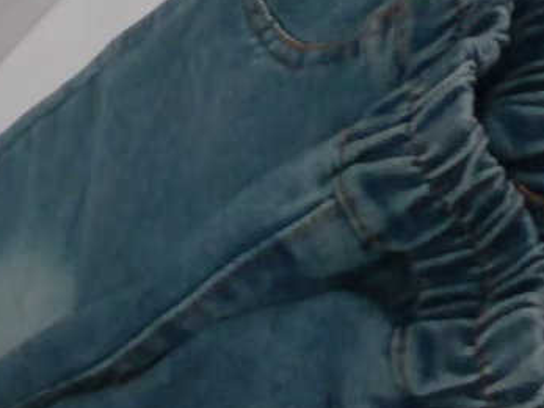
please estimate depth for point (x=151, y=107)
(a) 4.7 inches (b) 28.1 inches (c) 15.5 inches (d) 8.5 inches
c
Checking: how far is point (x=101, y=131) from my camera right now?
(a) 32.6 inches (b) 23.2 inches (c) 16.5 inches (d) 11.7 inches
c
Point (x=115, y=217) vs point (x=253, y=178): how much deeper into the scene is the first?
(a) 0.9 inches (b) 2.3 inches (c) 1.5 inches (d) 3.7 inches
b
Can you tell how far point (x=293, y=151) is from the camera?
(a) 12.3 inches (b) 2.6 inches (c) 5.7 inches
a
If I'm looking through this camera, how far away is point (x=207, y=99)?
(a) 3.6 inches (b) 7.2 inches (c) 14.3 inches
c
